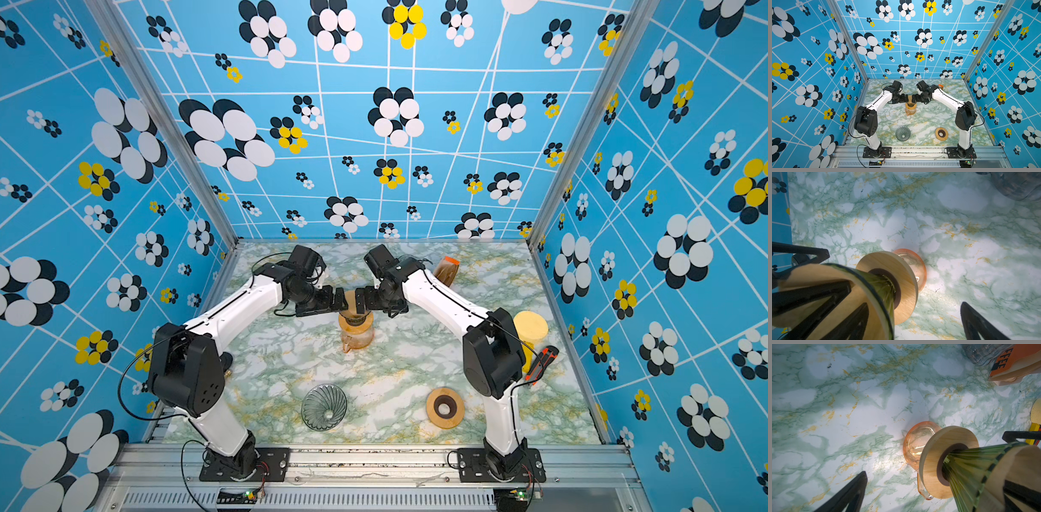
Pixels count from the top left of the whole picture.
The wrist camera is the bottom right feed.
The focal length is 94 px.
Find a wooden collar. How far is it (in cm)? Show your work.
Location: (932, 452)
Endpoints: (928, 492), (961, 427)
Size in the image = √((961 - 928)² + (492 - 427)²) = 73 px
Real size ≈ 9.1 cm
Depth = focal length × real size / size in the image = 94 × 9.1 / 73 = 11.7 cm
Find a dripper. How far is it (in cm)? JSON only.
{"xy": [968, 467], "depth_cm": 8.4}
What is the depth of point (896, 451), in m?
0.206
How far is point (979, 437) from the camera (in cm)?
29.3
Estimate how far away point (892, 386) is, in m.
0.183
